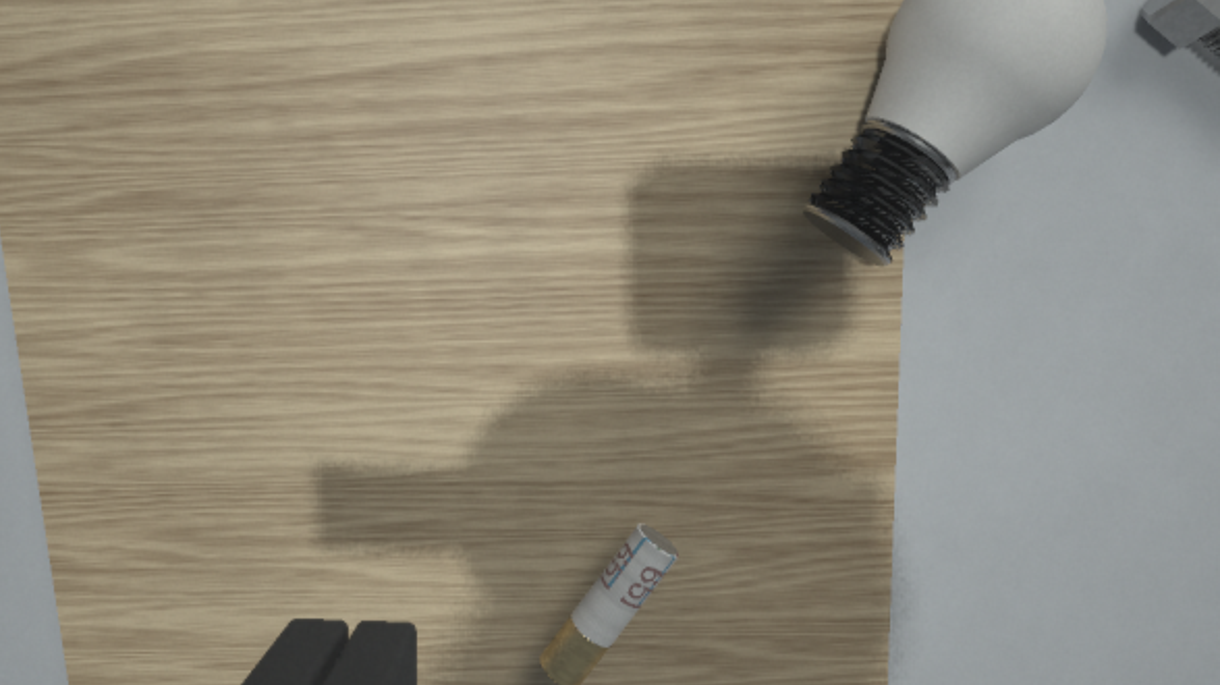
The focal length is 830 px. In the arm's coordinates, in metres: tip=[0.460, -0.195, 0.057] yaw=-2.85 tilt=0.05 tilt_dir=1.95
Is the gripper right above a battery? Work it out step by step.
Battery: pixel (608, 607)
Spot straight below the gripper: (472, 421)
Error right in the image ≈ 0.040 m
Error up in the image ≈ -0.048 m
Image right, in the arm's axes = (cos(yaw), sin(yaw)) = (cos(-2.85), sin(-2.85)) = (-0.958, -0.287)
Image up, in the arm's axes = (-sin(yaw), cos(yaw)) = (0.287, -0.958)
Move = error right × image right + error up × image up = 0.040 × (-0.958, -0.287) + (-0.048) × (0.287, -0.958) = (-0.052, 0.035) m
Target = tip + move = (0.460, -0.195) + (-0.052, 0.035) = (0.408, -0.160) m
Distance to move = √((-0.052)² + 0.035²) = 0.063 m
Lined up (within 0.02 m)? 0.063 ≥ 0.02, so no
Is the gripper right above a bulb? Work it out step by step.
Bulb: pixel (963, 84)
Spot straight below the gripper: (472, 421)
Error right in the image ≈ 0.112 m
Error up in the image ≈ 0.089 m
Image right, in the arm's axes = (cos(yaw), sin(yaw)) = (cos(-2.85), sin(-2.85)) = (-0.958, -0.287)
Image up, in the arm's axes = (-sin(yaw), cos(yaw)) = (0.287, -0.958)
Move = error right × image right + error up × image up = 0.112 × (-0.958, -0.287) + 0.089 × (0.287, -0.958) = (-0.082, -0.117) m
Target = tip + move = (0.460, -0.195) + (-0.082, -0.117) = (0.378, -0.312) m
Distance to move = √((-0.082)² + (-0.117)²) = 0.143 m
Lined up (within 0.02 m)? 0.143 ≥ 0.02, so no
